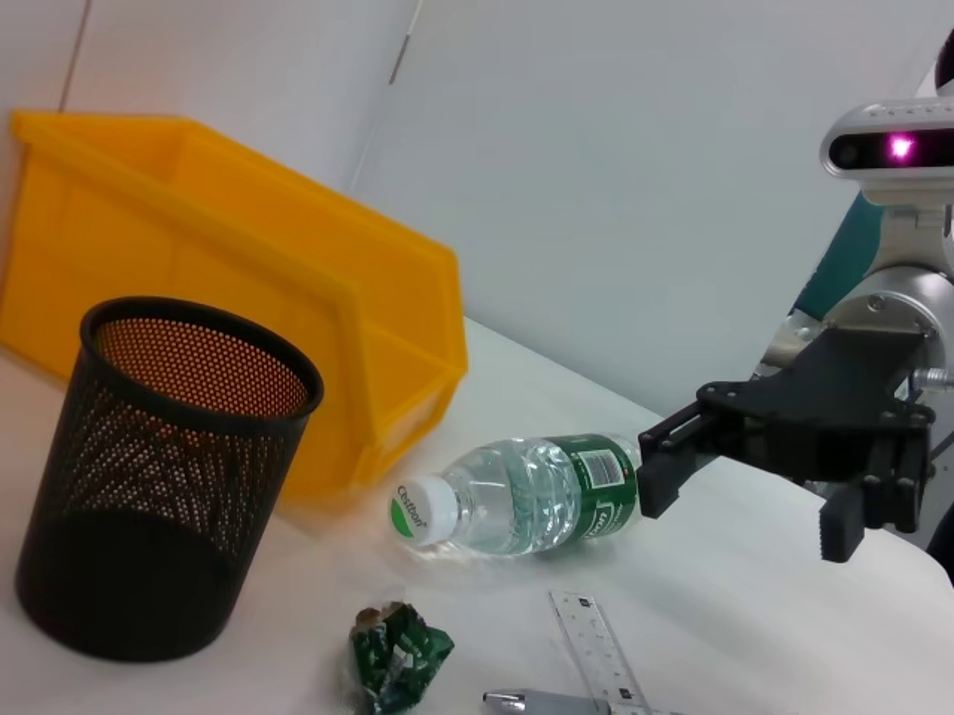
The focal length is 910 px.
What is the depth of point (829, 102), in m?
0.72
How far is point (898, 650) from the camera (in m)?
0.57
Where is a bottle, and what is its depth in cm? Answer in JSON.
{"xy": [516, 495], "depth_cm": 45.5}
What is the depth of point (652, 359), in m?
0.81
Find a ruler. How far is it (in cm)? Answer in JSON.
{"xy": [598, 650], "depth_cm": 43.5}
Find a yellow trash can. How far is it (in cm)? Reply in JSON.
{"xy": [225, 283], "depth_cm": 40.7}
